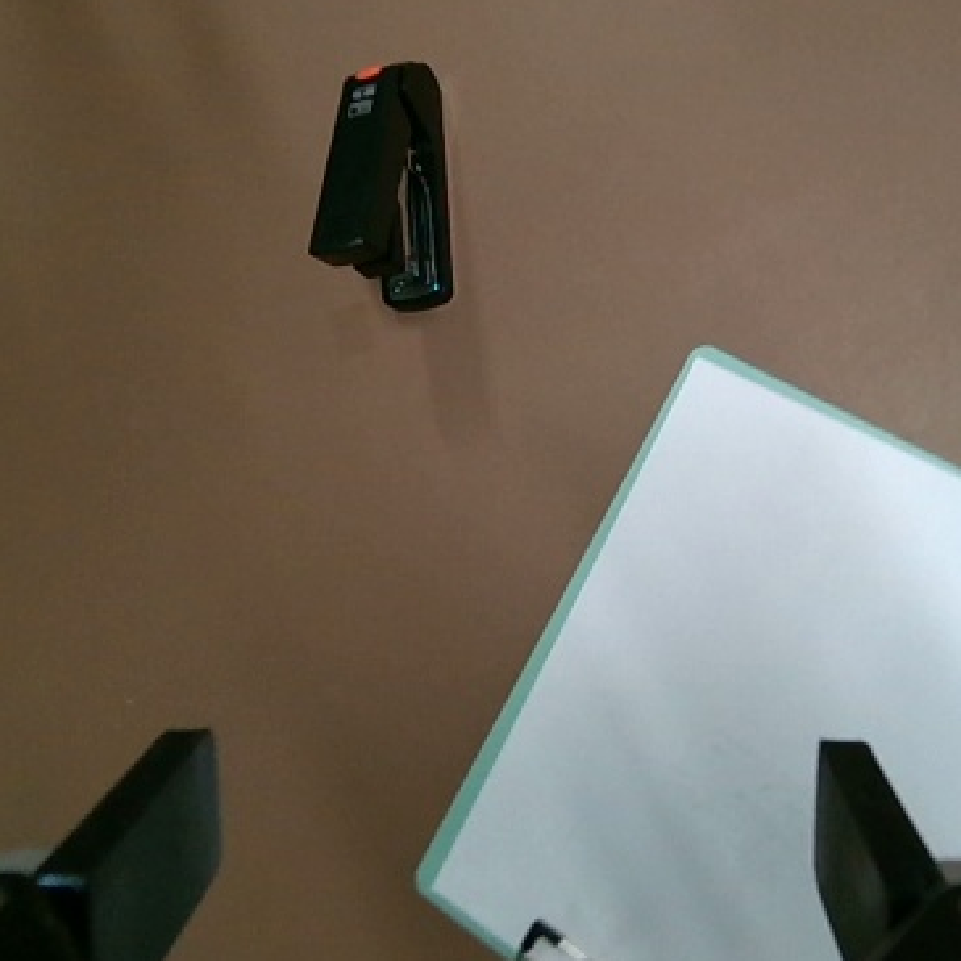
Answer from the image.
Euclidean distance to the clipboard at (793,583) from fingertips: 33.1 cm
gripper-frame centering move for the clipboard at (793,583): right by 10.7 cm; down by 6.6 cm
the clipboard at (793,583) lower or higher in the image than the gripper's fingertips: higher
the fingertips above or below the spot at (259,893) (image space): above
